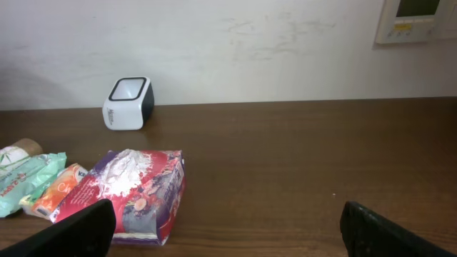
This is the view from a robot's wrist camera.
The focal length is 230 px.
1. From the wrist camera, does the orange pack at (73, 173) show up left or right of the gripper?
left
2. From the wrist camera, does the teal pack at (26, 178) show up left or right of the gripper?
left
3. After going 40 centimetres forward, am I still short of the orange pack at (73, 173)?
no
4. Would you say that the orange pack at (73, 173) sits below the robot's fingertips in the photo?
no
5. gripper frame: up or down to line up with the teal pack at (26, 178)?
down
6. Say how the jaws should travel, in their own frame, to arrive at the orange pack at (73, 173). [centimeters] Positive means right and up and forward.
(-21.1, -11.8, 18.7)
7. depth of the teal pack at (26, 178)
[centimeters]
33.2
